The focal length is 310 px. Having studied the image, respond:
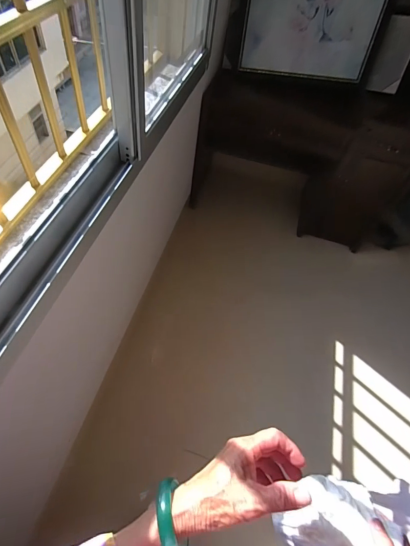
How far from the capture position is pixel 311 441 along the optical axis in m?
1.204

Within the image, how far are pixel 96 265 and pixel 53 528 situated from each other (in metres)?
0.820

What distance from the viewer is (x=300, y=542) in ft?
1.398

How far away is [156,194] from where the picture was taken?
1.344 meters

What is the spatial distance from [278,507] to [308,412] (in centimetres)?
107.1

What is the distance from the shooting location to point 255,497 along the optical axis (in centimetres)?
29.6

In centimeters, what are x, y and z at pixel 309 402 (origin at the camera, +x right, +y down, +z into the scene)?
(39.9, 50.2, 127.4)

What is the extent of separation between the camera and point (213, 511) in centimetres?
29.4

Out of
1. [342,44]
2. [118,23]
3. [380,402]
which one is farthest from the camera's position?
[380,402]

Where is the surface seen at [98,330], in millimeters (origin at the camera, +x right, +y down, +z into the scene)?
(-409, 218, 1171)

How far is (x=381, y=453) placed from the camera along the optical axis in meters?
1.203

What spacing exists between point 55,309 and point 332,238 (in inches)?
55.06

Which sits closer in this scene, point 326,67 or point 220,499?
point 220,499

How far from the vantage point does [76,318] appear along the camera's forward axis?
1097 millimetres

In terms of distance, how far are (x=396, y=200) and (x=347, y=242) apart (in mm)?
323

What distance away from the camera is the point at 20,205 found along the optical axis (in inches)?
26.10

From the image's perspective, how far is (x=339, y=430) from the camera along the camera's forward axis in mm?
1231

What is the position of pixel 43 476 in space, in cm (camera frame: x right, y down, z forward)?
(-48.0, 59.9, 91.5)

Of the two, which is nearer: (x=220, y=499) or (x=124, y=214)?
(x=220, y=499)

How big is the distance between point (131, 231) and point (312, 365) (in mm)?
940

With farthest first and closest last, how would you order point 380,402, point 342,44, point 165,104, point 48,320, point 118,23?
point 380,402, point 342,44, point 48,320, point 165,104, point 118,23

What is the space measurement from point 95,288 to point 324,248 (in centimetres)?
121.2

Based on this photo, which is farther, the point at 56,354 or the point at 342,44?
the point at 342,44
